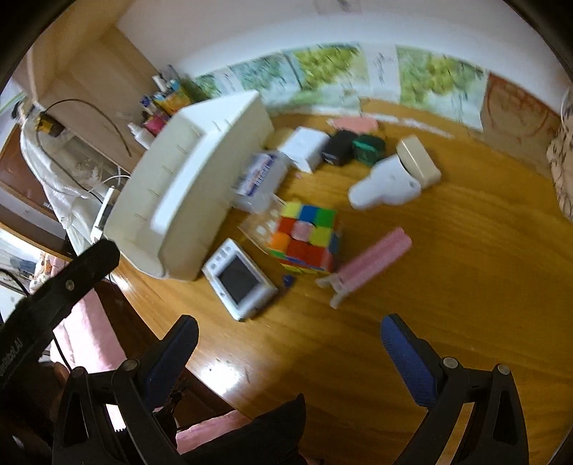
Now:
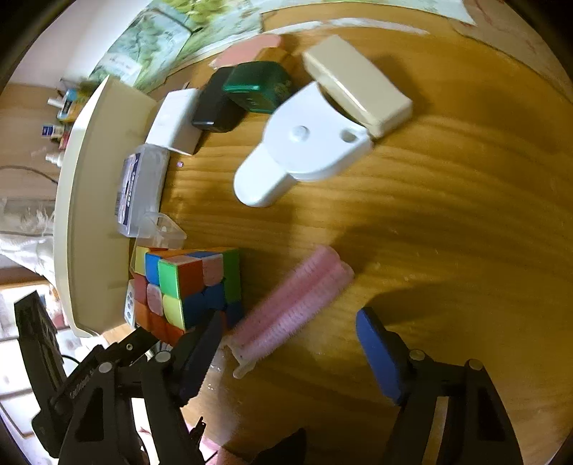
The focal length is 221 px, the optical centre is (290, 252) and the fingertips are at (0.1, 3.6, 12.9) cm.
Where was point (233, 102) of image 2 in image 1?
[352, 152]
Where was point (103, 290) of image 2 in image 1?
[191, 242]
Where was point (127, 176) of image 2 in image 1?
[258, 166]
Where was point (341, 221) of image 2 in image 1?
[403, 224]
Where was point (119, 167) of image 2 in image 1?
[245, 157]
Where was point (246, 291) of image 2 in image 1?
[342, 254]
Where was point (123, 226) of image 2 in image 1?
[245, 197]
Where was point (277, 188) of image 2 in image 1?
[373, 202]
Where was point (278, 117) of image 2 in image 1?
[379, 168]
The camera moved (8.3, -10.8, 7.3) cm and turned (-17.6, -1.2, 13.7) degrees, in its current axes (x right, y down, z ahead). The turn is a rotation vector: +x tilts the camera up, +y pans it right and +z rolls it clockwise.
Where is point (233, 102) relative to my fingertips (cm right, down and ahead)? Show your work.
Same point in image 1: (352, 152)
Lens distortion: too large to triangulate
Depth ~ 13.1 cm
Right of the camera ~ -4.2 cm
Down from the camera ~ -11.0 cm
From the fingertips = (right, down, depth) - fingertips = (-4.2, -11.0, 13.1) - (0.1, 3.6, 12.9) = (-4.3, -14.6, 0.2) cm
Between the fingers? no
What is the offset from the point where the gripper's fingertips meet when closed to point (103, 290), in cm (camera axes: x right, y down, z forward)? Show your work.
Same point in image 1: (191, 242)
Lens distortion: too large to triangulate
Depth ~ 18.0 cm
Right of the camera ~ -21.1 cm
Down from the camera ~ 4.2 cm
From the fingertips = (right, down, depth) - fingertips = (-21.1, 4.2, 18.0) - (0.1, 3.6, 12.9) = (-21.2, 0.6, 5.1) cm
Between the fingers? no
